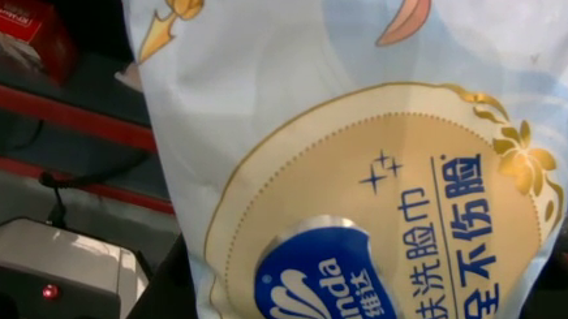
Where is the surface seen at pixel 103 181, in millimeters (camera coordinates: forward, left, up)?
(925, 377, -47)

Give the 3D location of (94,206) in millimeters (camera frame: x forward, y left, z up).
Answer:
(1001, 429, -107)

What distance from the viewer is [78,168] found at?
3.028 ft

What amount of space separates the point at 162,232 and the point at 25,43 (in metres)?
0.55

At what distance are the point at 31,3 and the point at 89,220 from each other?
56.5 centimetres

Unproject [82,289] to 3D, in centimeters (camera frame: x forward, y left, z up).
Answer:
(92.5, 42.4, -27.6)

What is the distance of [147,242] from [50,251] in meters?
0.20

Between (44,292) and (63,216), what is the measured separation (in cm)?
16.2

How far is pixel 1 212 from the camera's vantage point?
963 mm

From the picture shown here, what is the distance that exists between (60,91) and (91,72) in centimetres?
5.1

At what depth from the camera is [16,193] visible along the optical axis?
969 millimetres

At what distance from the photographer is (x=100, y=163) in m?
0.93

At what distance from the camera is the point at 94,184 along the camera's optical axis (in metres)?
0.92

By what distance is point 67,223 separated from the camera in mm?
1003

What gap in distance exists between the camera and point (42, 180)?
0.92 meters

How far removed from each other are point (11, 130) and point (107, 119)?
0.42 metres

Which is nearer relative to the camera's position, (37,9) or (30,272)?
(37,9)

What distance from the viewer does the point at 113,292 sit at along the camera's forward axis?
0.92m

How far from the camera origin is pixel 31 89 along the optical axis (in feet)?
2.07

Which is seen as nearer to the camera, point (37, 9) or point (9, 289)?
point (37, 9)
